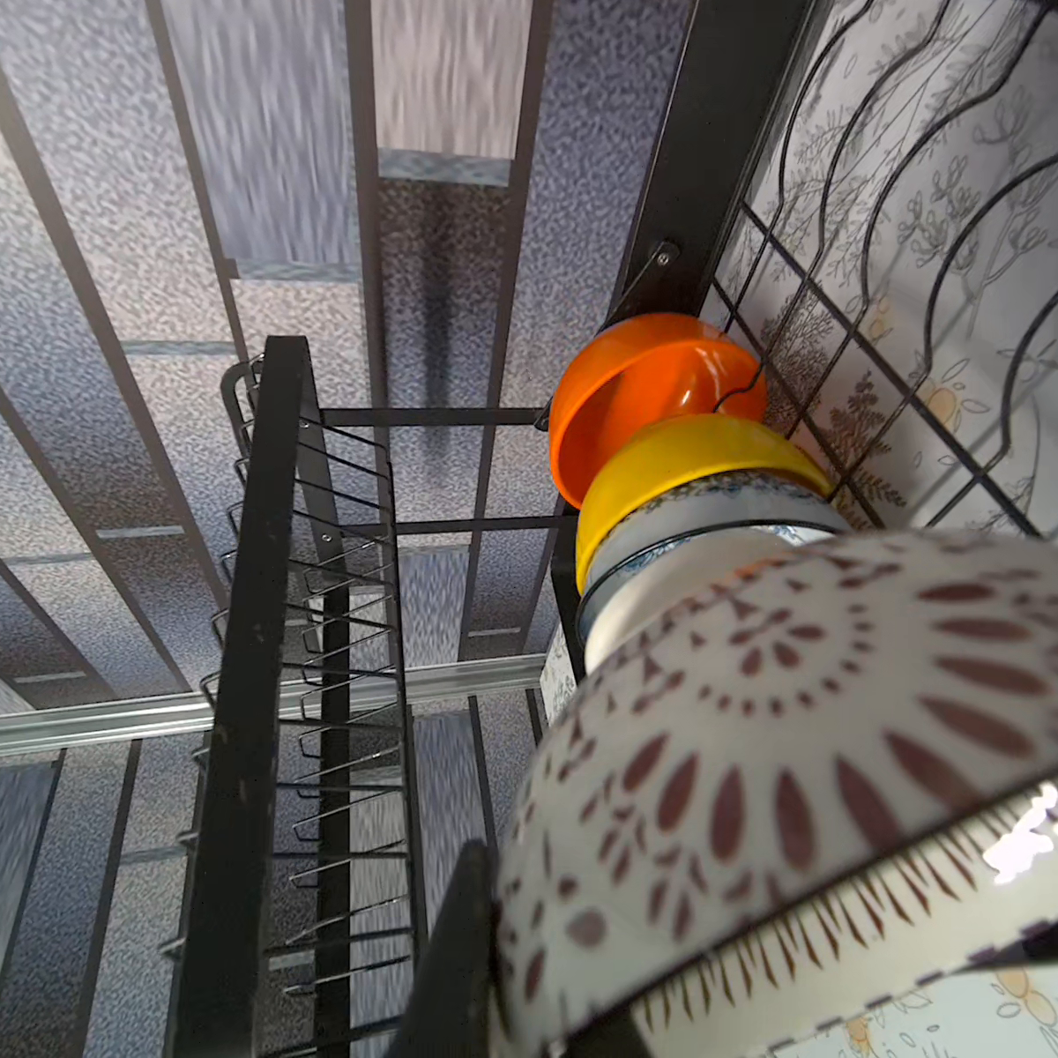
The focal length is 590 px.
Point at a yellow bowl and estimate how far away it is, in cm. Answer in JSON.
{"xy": [690, 446], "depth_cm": 22.8}
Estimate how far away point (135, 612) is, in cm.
63.4
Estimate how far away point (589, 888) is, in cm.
6.1
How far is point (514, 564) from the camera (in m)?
0.692
